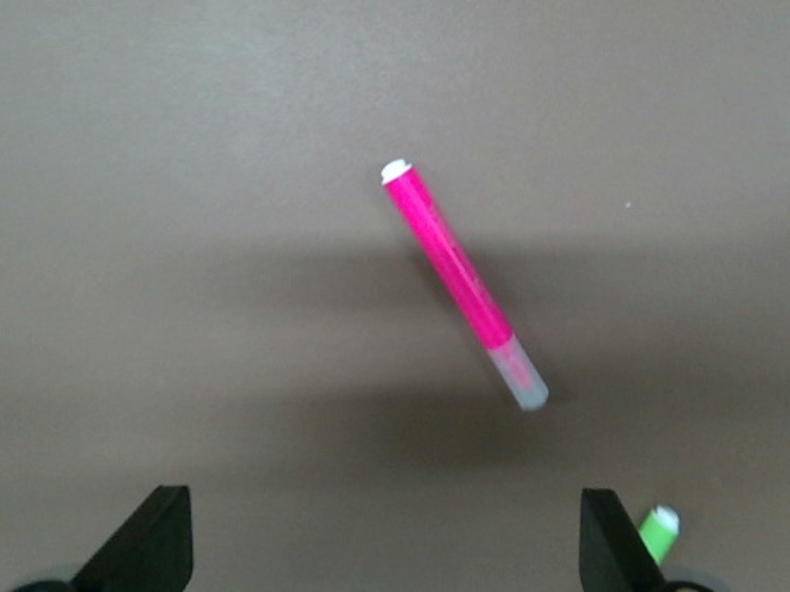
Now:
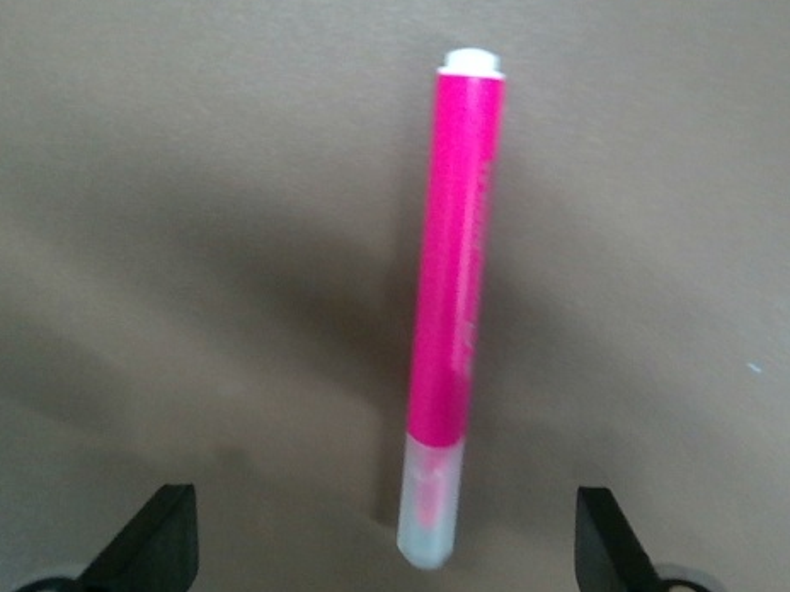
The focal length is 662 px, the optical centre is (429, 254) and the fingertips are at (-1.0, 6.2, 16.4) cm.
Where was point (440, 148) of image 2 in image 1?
[407, 215]
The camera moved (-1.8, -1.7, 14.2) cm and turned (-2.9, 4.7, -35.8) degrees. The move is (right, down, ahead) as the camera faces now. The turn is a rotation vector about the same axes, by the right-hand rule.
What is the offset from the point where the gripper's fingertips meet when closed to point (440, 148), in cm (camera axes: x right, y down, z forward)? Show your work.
In image 1: (407, 215)
Lens distortion: small
Without the rotation = (407, 215) rotated by (2.9, -4.7, 35.8) degrees = (393, 161)
Shift in x = 393 − 440 = -47 px
Pixels from centre = 393 − 429 = -36 px
Depth = (focal length × move right − pixels from centre × move ahead) / shift = (662 × (-1.8) − (-36) × 14.2) / (-47) = (-1191.6 − (-511.2)) / (-47) = -680.4 / (-47) = 14.5 cm
Right of the camera = (x − centre x) × depth / focal length = (440 − 429) × 14.5 / 662 = 0.2 cm
Down from the camera = (y − centre y) × depth / focal length = (148 − 254) × 14.5 / 662 = -2.3 cm
Offset = (right, down, depth) − fingertips = (0.2, -2.3, 14.5) − (-1.0, 6.2, 16.4) = (1.2, -8.5, -1.9) cm
Between the fingers? no
